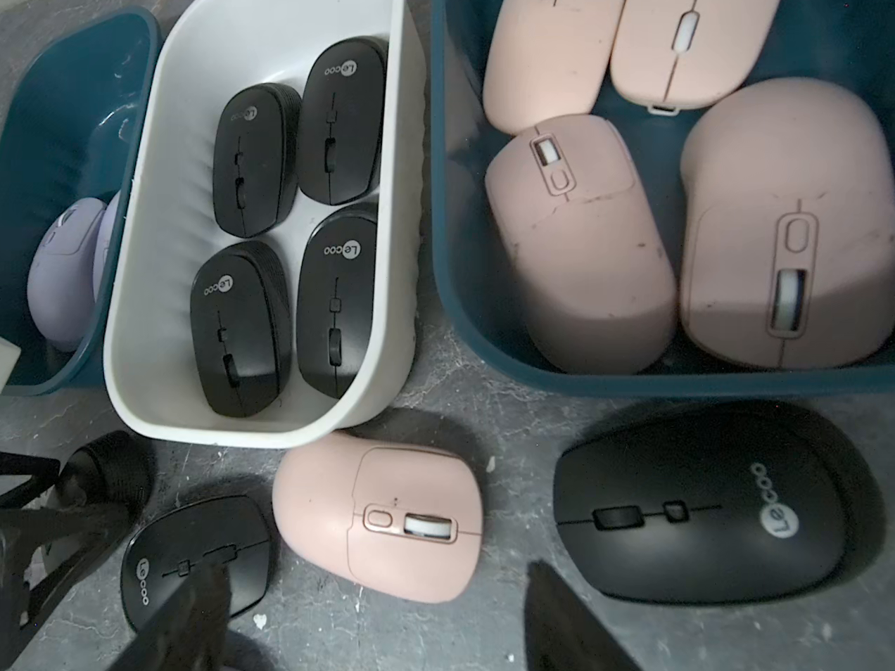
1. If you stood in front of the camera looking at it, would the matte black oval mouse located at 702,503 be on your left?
yes
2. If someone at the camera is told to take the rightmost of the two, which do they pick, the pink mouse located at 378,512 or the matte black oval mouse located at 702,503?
the matte black oval mouse
